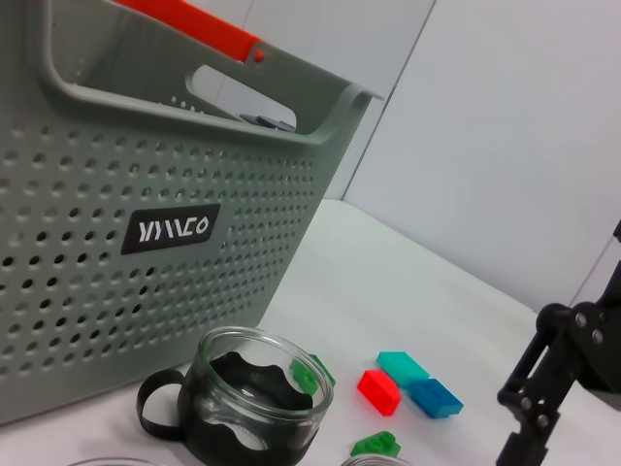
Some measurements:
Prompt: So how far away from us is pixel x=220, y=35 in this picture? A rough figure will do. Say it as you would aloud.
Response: Forty-seven centimetres.

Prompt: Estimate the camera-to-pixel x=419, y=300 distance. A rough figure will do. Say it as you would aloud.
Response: Sixty-eight centimetres.

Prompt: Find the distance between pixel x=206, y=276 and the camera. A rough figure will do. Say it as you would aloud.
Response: Thirty-two centimetres.

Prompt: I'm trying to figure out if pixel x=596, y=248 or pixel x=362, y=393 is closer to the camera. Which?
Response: Pixel x=362, y=393.

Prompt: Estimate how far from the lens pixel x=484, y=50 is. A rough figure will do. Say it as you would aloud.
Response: Eighty-nine centimetres.

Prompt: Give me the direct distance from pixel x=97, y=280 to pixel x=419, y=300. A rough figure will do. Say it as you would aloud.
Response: Forty-nine centimetres.

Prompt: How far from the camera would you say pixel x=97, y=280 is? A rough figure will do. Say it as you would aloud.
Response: Twenty-five centimetres.

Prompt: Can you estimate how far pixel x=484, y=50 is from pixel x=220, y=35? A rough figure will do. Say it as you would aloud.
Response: Fifty-five centimetres.

